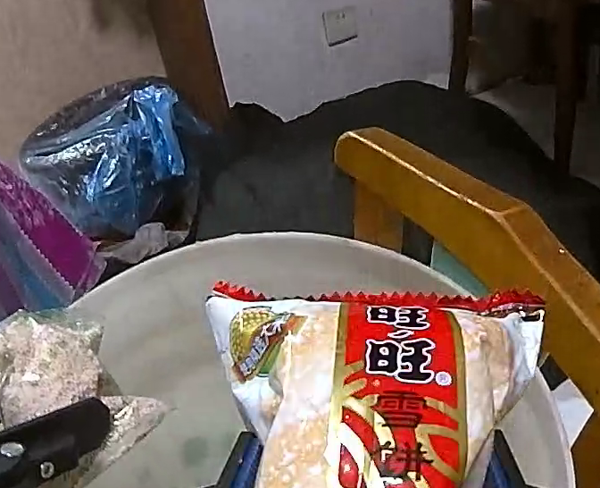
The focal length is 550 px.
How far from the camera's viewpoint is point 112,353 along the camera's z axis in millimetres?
267

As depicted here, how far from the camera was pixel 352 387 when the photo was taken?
100mm

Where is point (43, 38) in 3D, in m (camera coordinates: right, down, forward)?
(-0.652, -0.523, 1.206)

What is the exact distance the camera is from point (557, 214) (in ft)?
2.80

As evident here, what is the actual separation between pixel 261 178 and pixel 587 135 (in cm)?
84.7

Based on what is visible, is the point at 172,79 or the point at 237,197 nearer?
the point at 237,197

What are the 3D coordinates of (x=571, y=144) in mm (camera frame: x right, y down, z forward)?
(618, -245, 1146)

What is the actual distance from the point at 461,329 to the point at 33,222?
685mm

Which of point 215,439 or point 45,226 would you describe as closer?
point 215,439

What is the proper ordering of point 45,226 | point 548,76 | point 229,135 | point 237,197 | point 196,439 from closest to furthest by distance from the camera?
point 196,439, point 45,226, point 237,197, point 229,135, point 548,76

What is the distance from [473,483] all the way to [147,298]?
0.668 feet

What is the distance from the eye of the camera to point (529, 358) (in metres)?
0.11

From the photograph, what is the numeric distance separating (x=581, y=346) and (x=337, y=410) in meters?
0.14

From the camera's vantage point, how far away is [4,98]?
4.028 feet

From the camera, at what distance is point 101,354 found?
263 millimetres

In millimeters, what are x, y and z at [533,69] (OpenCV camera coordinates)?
(703, -561, 1537)

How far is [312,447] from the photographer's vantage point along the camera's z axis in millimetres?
95

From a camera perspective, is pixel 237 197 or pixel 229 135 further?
pixel 229 135

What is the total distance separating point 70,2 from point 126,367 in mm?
1237

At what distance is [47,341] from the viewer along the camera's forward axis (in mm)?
179

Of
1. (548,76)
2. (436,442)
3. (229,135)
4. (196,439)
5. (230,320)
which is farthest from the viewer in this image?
(548,76)

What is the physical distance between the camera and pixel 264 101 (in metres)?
1.28

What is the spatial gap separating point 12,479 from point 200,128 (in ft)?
3.51
